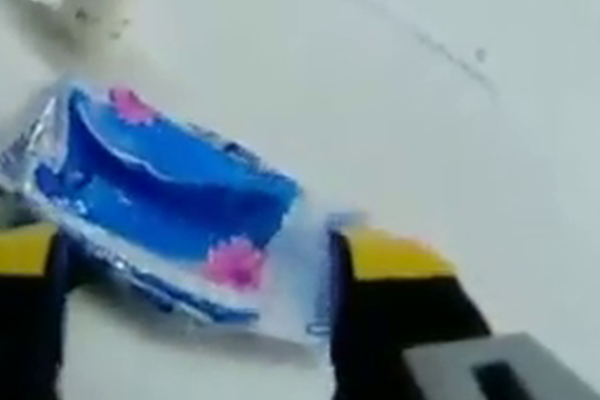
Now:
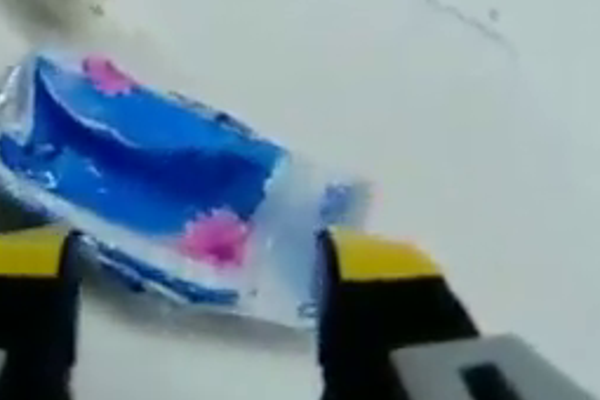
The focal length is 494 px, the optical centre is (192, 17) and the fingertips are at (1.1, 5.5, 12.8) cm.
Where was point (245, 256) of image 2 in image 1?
[262, 280]
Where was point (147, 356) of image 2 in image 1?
[170, 370]
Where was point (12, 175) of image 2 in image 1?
[49, 202]
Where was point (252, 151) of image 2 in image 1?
[274, 189]
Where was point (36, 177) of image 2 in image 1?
[70, 205]
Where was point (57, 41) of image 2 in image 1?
[77, 64]
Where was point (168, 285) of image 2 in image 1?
[194, 306]
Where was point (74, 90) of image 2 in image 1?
[102, 119]
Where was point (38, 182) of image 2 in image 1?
[72, 209]
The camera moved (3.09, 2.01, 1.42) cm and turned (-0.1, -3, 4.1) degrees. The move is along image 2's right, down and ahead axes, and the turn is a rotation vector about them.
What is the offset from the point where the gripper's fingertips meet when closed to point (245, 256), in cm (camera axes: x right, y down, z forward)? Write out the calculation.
Same point in image 1: (262, 280)
Lens distortion: too large to triangulate
Estimated depth ≈ 19.8 cm
Right of the camera ≈ 2.3 cm
Down from the camera ≈ 10.5 cm
Offset = (right, down, depth) - fingertips = (2.3, 10.5, 19.8) - (1.1, 5.5, 12.8) = (1.2, 5.0, 7.0) cm
Between the fingers? no
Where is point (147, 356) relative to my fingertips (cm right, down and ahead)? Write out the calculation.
Same point in image 1: (170, 370)
Lens distortion: too large to triangulate
Estimated depth ≈ 18.7 cm
Right of the camera ≈ -2.1 cm
Down from the camera ≈ 15.6 cm
Offset = (right, down, depth) - fingertips = (-2.1, 15.6, 18.7) - (1.1, 5.5, 12.8) = (-3.2, 10.1, 5.9) cm
Between the fingers? no
